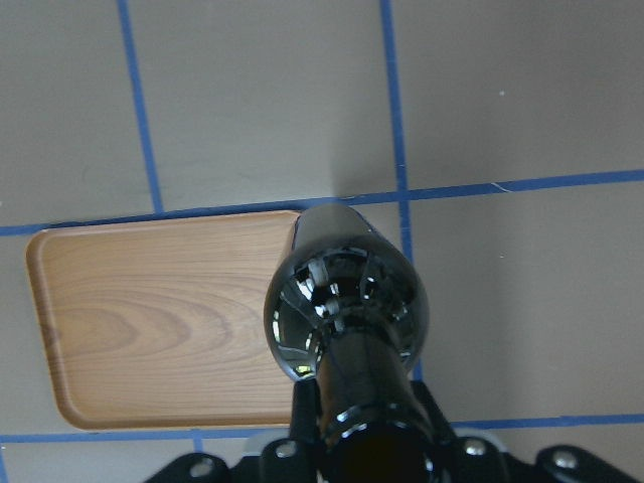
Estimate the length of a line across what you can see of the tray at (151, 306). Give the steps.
Real size ≈ 22.6 cm
Opposite edges: (161, 220), (171, 425)
Size in pixels = sqrt((171 - 161)^2 + (425 - 220)^2) = 205 px
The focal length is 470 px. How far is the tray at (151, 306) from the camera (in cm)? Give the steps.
Depth = focal length * real size / size in pixels = 470 * 22.6 / 205 = 51.8 cm
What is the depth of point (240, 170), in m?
0.456
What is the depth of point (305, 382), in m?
0.158
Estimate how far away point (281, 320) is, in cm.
19.7
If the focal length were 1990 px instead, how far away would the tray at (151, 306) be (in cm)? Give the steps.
Depth = focal length * real size / size in pixels = 1990 * 22.6 / 205 = 219.4 cm
